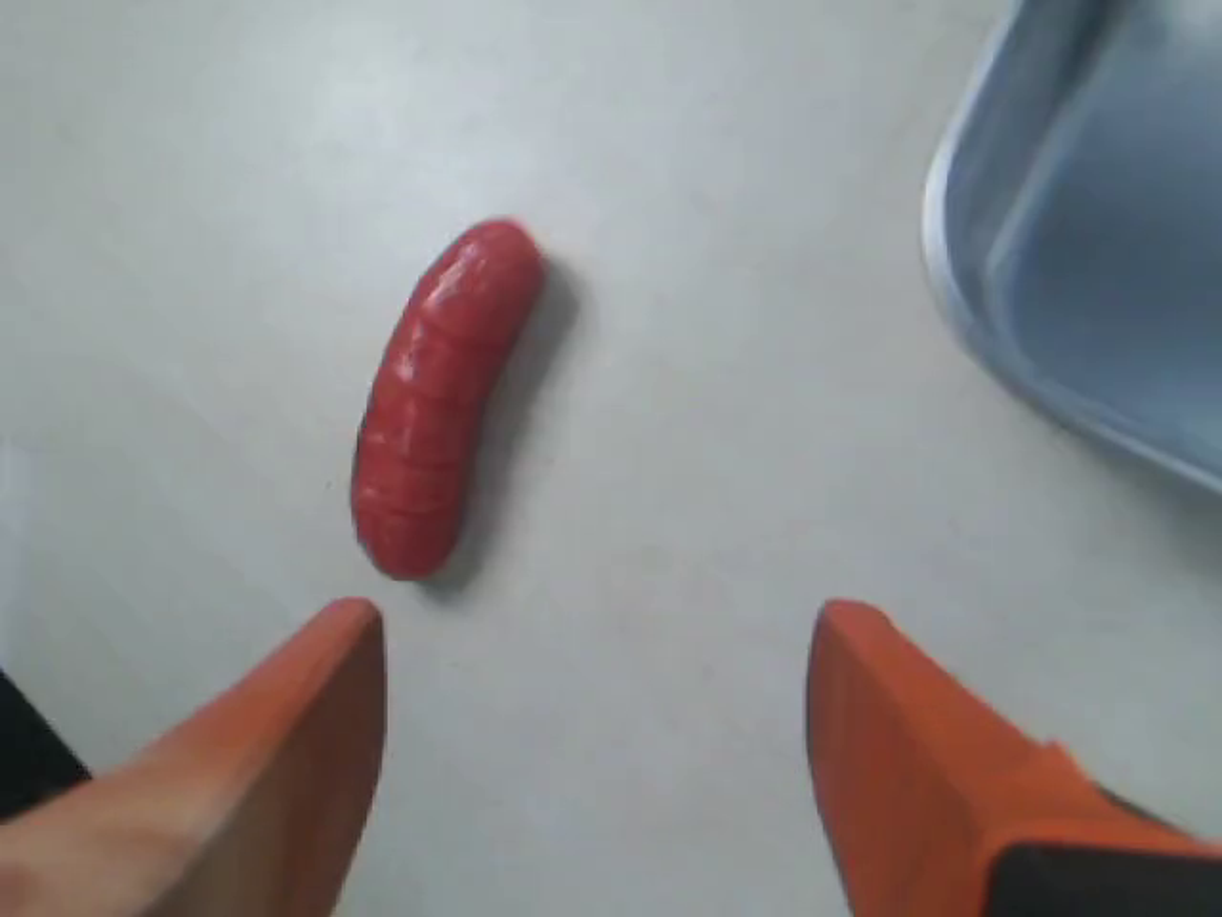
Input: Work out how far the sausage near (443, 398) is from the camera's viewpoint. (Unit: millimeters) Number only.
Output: 229
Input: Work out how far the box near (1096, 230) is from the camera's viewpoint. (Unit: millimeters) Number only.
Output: 212
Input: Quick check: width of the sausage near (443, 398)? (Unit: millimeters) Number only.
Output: 28
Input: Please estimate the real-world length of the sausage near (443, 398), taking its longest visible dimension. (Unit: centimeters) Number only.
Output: 9
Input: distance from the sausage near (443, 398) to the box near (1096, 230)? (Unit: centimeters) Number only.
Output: 16
